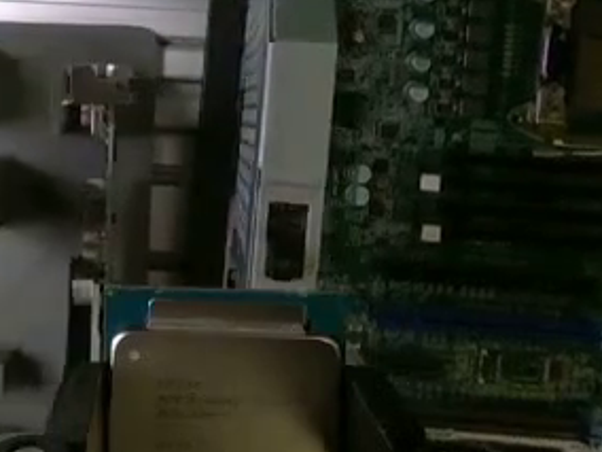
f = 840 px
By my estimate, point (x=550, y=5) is 36.5 cm from the camera.
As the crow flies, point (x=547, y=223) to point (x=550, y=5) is 9.2 cm.
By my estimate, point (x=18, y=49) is 35.4 cm from the camera.
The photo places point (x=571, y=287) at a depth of 38.5 cm.
